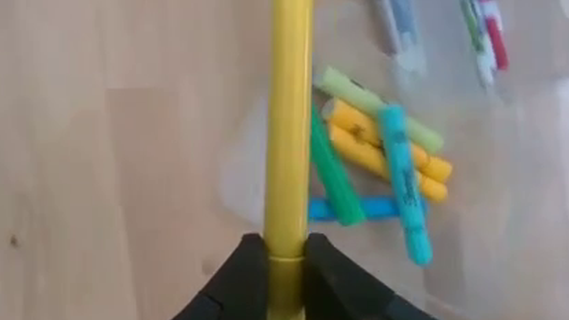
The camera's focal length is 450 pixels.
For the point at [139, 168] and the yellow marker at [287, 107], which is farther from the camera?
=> The point at [139, 168]
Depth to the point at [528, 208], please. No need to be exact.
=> 47 centimetres
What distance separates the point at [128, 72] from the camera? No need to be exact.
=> 30 centimetres
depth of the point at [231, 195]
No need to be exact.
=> 32 centimetres
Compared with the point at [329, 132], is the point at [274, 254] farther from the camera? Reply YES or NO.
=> NO
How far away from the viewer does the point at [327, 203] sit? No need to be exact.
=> 33 centimetres
